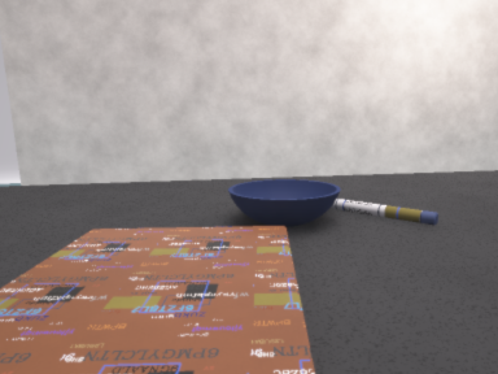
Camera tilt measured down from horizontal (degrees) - 10 degrees
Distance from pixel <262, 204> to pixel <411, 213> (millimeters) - 124 mm
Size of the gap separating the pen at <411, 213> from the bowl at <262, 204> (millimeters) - 17 mm
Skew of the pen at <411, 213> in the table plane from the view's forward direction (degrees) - 47 degrees
